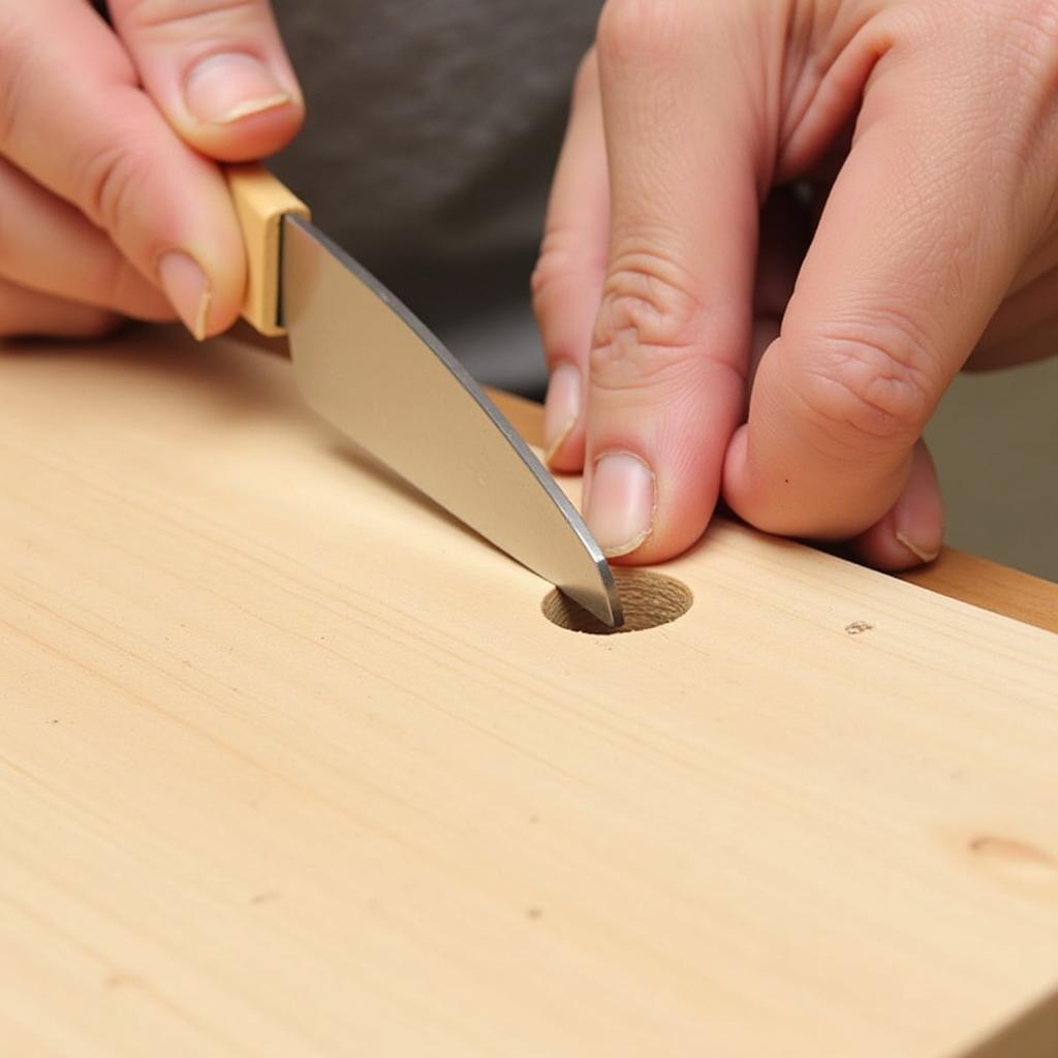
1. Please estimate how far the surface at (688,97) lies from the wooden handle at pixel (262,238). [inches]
Around 2.2 inches
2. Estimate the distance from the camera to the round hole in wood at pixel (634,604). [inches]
Around 9.4 inches
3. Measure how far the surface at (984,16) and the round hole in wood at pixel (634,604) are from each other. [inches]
Around 2.9 inches
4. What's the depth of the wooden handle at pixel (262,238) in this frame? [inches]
Around 10.6 inches
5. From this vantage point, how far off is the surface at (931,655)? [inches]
Around 8.5 inches
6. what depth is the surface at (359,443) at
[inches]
Around 10.4 inches
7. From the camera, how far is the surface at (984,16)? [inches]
Around 9.3 inches
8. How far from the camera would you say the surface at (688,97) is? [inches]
Around 9.9 inches
